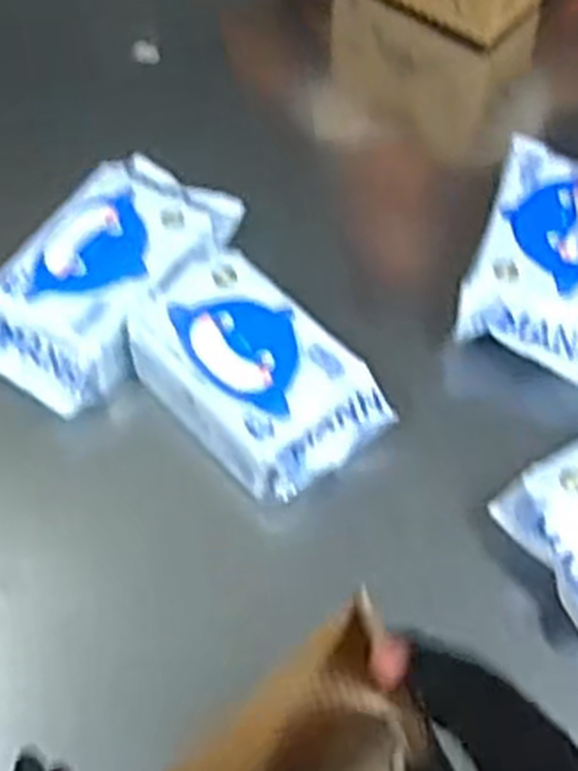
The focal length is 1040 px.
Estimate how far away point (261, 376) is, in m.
0.730
